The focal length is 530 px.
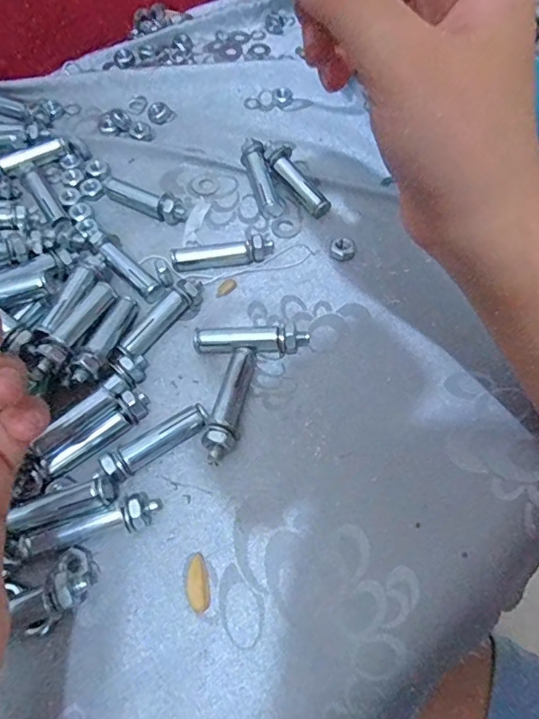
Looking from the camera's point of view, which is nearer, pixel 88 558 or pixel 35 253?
pixel 88 558

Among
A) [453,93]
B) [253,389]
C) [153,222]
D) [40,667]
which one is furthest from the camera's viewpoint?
[153,222]

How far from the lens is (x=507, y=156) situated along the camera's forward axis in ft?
0.532

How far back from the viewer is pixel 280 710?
0.192 m

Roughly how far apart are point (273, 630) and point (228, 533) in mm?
41

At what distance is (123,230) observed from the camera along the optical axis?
11.96 inches

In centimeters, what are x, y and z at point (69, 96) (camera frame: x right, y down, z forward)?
(-13.5, -17.8, 35.7)

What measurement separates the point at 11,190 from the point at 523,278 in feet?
0.934

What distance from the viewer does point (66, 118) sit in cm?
35.3

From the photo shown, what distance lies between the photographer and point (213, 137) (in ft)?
1.118

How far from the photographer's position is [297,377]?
25.8cm

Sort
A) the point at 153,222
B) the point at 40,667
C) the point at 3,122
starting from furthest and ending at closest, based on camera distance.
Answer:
the point at 3,122, the point at 153,222, the point at 40,667

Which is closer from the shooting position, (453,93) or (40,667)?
(453,93)

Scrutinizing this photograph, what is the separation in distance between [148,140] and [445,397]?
24.4 cm

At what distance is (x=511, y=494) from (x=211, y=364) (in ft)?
0.489

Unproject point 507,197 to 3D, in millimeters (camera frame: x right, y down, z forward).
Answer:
(74, -50, 164)

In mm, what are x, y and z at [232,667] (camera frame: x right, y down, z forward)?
(-14, 116, 199)

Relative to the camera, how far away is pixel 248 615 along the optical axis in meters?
0.208

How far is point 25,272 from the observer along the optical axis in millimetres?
268

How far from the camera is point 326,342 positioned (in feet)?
0.880

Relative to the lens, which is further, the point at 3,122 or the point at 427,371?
the point at 3,122

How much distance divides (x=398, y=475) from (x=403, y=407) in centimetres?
3.3
